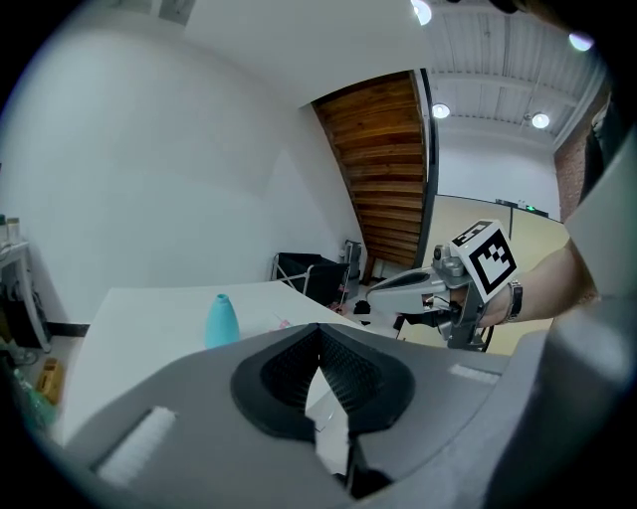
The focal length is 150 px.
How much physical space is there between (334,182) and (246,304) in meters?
2.054

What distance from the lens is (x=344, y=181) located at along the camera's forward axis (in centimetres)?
227.5

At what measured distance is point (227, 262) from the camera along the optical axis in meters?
1.223

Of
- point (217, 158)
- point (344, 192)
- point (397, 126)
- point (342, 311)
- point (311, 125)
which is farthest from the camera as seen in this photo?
point (344, 192)

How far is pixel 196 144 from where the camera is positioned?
31.21 inches

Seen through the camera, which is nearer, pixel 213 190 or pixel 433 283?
pixel 433 283

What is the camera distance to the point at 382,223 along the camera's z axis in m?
2.678

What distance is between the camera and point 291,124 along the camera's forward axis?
1335 millimetres

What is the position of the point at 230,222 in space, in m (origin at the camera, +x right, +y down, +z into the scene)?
(-0.765, -0.238, 1.172)

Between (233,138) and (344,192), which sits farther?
(344,192)

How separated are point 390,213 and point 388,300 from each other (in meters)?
2.598

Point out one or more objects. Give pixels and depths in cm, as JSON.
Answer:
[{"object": "bottle", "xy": [221, 321], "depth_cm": 25.8}]

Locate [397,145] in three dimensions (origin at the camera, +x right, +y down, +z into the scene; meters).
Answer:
(0.955, -1.273, 1.489)

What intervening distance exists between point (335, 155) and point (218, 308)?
229.8 centimetres

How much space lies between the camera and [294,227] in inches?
68.05

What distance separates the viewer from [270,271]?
5.254 feet

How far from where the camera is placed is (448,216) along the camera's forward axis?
1301 millimetres

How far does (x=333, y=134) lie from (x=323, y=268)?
1.818m
